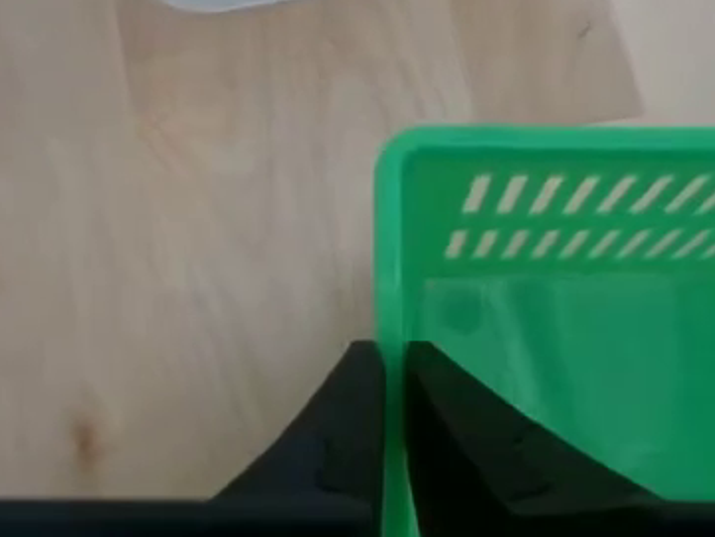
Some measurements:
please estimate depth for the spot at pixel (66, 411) Approximately 14.7 centimetres
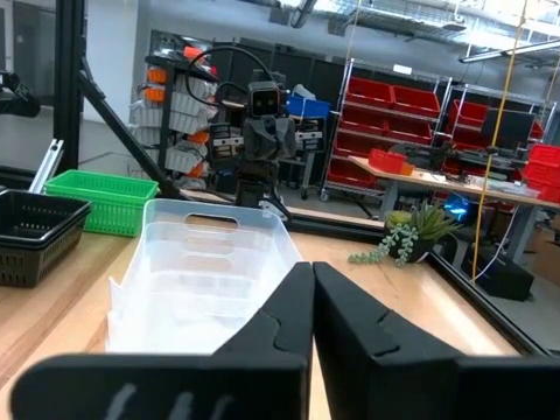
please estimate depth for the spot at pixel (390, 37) Approximately 443.3 centimetres
